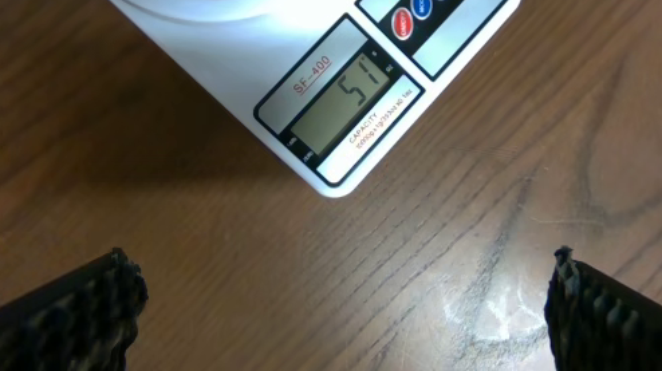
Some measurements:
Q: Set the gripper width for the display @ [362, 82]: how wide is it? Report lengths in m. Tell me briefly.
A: The true width of the display @ [362, 82] is 0.018 meters.
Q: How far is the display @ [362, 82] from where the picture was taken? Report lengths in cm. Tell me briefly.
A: Seen from the camera, the display @ [362, 82] lies at a depth of 21.4 centimeters.
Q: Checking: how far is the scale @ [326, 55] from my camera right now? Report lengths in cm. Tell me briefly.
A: The scale @ [326, 55] sits 21.2 centimeters from the camera.
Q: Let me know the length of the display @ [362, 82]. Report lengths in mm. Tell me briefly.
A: Measured end to end, the display @ [362, 82] is approximately 51 millimeters.
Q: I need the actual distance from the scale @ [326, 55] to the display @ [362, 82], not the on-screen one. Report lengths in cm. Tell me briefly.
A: The distance from the scale @ [326, 55] to the display @ [362, 82] is 2.2 centimeters.
